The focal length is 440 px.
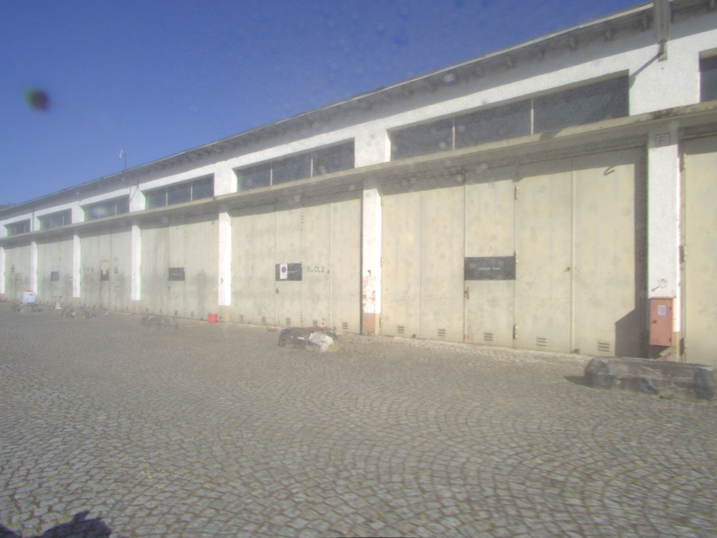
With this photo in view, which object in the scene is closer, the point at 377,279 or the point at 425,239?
the point at 425,239

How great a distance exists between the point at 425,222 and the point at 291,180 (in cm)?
487

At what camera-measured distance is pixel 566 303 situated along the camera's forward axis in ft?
26.5

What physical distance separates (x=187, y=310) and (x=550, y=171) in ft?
42.3

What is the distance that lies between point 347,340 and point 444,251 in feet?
9.70

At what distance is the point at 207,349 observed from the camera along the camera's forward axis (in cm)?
903

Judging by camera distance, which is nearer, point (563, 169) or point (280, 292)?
point (563, 169)

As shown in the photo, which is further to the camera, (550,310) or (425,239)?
(425,239)

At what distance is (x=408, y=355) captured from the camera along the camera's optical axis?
327 inches

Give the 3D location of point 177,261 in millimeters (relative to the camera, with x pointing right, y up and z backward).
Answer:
(-6668, 276, -16487)

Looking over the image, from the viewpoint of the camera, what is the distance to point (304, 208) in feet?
40.7

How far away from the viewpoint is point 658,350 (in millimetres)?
6999

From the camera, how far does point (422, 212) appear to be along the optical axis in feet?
32.8

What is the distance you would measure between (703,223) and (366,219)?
665cm

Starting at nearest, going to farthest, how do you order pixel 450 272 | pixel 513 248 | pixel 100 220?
pixel 513 248 < pixel 450 272 < pixel 100 220

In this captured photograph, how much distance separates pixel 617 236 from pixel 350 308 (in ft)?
20.2

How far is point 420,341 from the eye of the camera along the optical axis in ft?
32.4

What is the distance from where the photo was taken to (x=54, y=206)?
2399 centimetres

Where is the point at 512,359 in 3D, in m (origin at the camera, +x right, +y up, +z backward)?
(2.81, -1.59, -7.88)

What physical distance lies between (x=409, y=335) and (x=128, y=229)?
566 inches

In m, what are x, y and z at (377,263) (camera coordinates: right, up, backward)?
(0.46, 0.12, -10.65)

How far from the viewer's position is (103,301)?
20.3m

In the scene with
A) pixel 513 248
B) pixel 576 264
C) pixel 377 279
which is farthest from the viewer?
pixel 377 279
